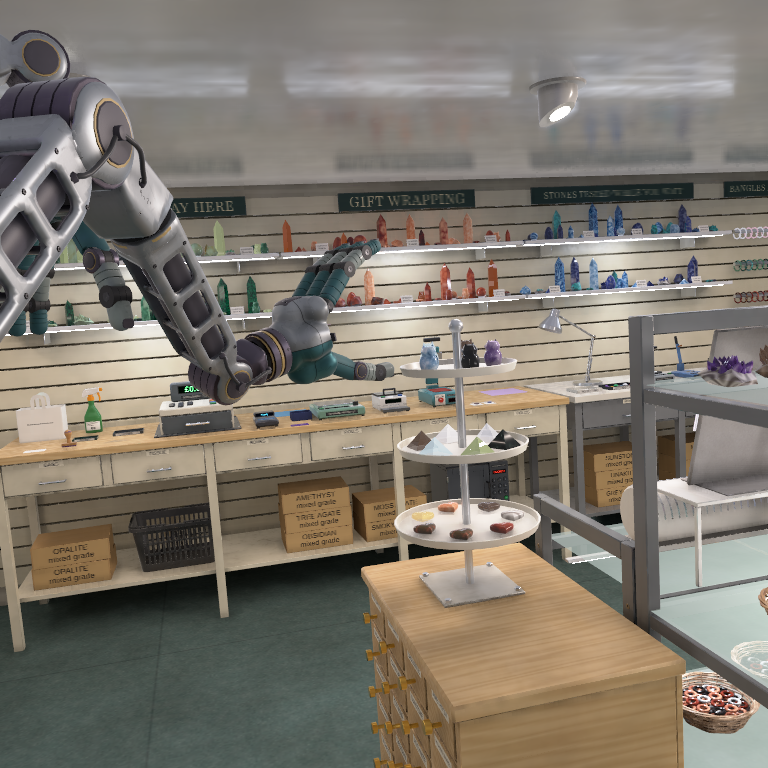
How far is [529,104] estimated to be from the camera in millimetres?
2614

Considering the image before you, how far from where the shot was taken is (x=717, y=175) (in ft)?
15.145

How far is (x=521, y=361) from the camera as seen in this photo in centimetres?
438.3

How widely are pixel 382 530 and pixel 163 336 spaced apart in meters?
1.533

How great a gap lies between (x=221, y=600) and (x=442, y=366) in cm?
244.7

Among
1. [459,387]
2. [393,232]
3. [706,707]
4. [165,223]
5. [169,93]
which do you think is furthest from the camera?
[393,232]

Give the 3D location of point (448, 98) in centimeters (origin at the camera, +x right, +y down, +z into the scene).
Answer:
(21.7, -95.9, 246.3)

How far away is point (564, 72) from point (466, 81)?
0.300 meters

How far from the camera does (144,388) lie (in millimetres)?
3865

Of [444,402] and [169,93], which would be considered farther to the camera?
[444,402]

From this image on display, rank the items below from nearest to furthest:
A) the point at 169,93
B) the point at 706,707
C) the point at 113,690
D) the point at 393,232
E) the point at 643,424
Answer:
1. the point at 643,424
2. the point at 706,707
3. the point at 169,93
4. the point at 113,690
5. the point at 393,232

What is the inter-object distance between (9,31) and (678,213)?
388.5cm

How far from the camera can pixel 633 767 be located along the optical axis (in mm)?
1103

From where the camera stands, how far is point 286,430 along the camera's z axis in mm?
3446

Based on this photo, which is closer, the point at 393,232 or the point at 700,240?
the point at 393,232

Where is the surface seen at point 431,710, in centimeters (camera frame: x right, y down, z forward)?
(7.5, 51.2, 115.0)

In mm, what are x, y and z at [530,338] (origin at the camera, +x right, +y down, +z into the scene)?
(876, -272, 4383)

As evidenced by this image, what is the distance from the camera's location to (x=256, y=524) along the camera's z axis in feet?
13.386

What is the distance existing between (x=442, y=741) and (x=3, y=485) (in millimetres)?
2706

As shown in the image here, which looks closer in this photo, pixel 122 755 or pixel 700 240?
pixel 122 755

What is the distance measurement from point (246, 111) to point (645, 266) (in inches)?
115.74

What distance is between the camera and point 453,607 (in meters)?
1.332

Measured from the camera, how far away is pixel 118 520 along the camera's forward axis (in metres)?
3.895
